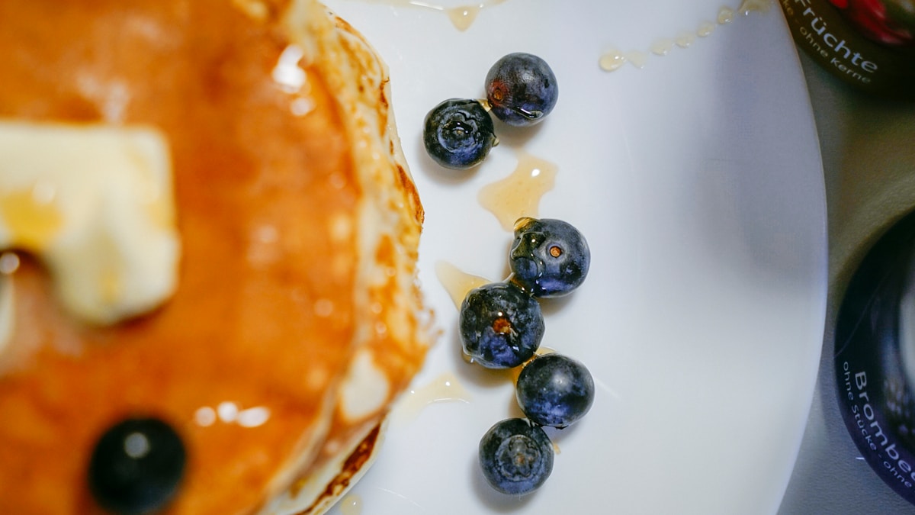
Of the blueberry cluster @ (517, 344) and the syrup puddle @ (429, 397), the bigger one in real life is the blueberry cluster.
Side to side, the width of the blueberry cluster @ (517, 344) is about 2.3 cm.
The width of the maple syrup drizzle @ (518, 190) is 0.9 cm.
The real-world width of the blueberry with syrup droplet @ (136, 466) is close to 1.3 cm.
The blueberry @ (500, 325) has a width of 1.5 cm.
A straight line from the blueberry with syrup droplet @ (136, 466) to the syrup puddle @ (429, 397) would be 8.0 cm long.
